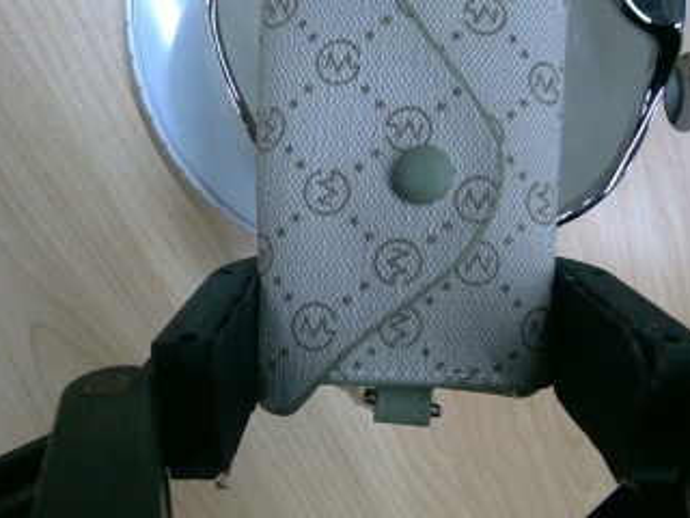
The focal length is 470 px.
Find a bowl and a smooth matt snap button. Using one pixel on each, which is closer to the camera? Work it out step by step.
Bowl: pixel (622, 152), depth: about 13.5 cm
Smooth matt snap button: pixel (423, 173), depth: about 8.2 cm
Depths: 8.2 < 13.5
Closer to the camera: smooth matt snap button
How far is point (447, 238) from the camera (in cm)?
8.4
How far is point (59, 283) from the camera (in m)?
0.170
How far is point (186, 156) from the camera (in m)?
0.169
